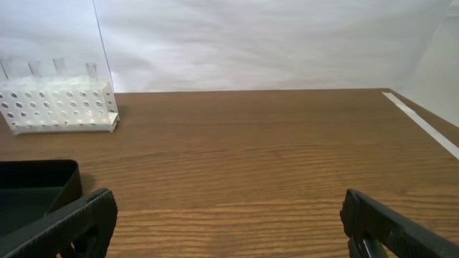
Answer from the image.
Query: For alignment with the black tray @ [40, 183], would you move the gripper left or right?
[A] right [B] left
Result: B
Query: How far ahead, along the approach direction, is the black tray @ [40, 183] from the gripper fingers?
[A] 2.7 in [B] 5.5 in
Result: B
